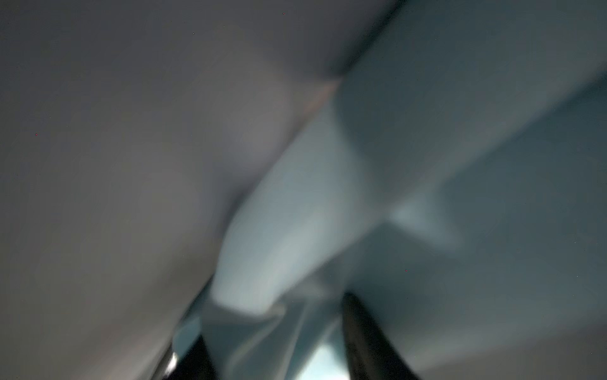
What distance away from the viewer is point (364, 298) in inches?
3.72

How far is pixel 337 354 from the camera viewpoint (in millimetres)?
94

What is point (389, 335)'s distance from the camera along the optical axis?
96mm

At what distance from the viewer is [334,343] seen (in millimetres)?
94

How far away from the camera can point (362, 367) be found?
71mm
